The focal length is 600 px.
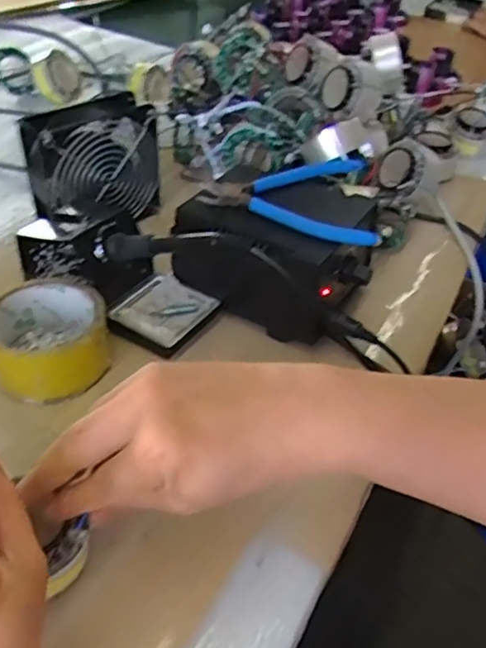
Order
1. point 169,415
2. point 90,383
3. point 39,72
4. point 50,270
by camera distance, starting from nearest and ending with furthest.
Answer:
point 169,415
point 90,383
point 50,270
point 39,72

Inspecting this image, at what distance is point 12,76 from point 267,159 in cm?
44.3

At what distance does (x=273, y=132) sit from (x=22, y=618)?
46.9 cm

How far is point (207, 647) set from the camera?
1.049 feet

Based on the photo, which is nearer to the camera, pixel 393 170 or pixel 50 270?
pixel 50 270

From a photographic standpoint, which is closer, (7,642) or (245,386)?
(7,642)

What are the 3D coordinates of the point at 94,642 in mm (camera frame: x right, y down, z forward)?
(-81, 175, 333)

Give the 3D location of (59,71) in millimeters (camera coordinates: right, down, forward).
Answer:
(-243, -335, 799)

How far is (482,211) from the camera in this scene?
751 millimetres

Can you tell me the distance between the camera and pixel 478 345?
1019mm

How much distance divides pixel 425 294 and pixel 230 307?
20.1cm

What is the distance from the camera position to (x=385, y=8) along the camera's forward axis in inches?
42.85

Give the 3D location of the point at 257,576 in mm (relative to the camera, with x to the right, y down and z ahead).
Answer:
(9, 149, 353)

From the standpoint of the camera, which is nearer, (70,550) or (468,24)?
(70,550)

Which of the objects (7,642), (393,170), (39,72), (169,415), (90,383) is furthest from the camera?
(39,72)

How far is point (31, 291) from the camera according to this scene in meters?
0.47

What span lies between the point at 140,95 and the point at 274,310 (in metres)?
0.44

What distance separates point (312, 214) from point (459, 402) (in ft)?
0.71

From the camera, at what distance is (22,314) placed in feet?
1.55

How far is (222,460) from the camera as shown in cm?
28.4

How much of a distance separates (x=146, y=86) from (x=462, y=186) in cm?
42.7

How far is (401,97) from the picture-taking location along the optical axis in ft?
2.34

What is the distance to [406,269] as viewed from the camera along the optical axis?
1.941 feet
